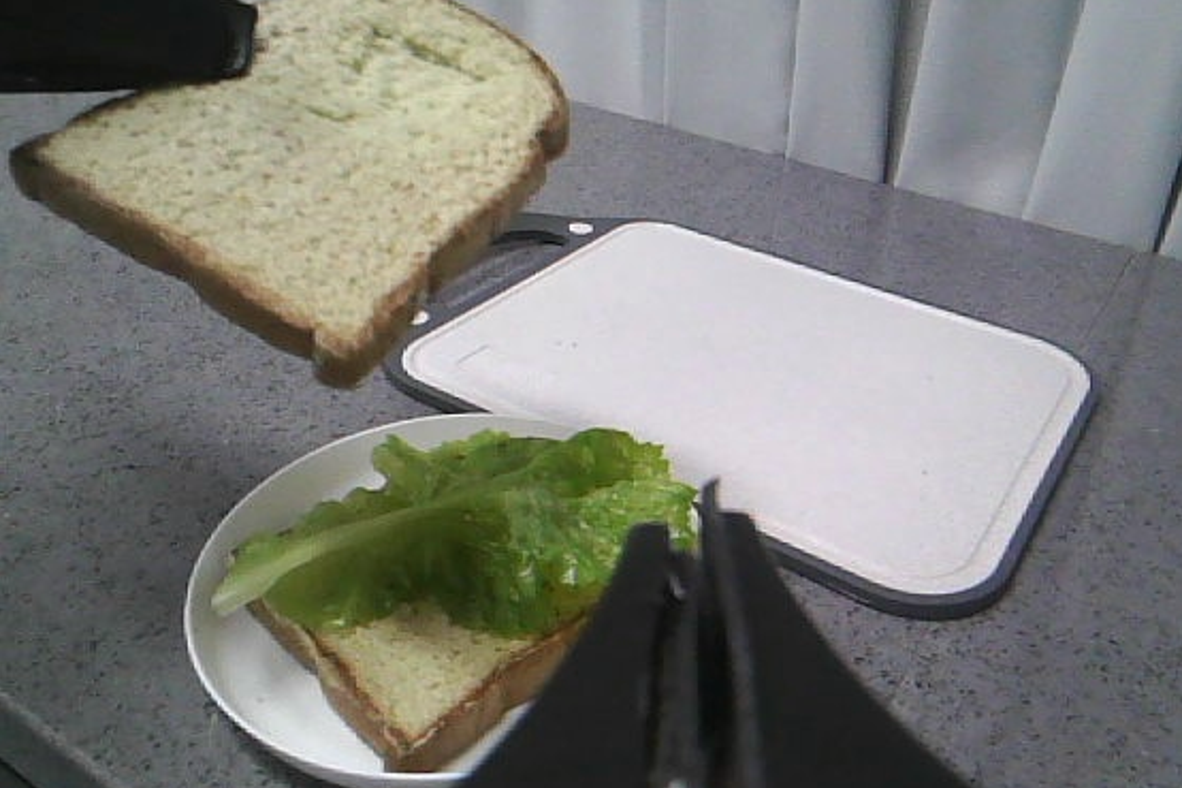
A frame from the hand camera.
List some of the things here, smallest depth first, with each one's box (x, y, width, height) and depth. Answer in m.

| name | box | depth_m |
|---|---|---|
| green lettuce leaf | [213, 429, 483, 205] | 0.364 |
| white cutting board | [399, 222, 693, 395] | 0.485 |

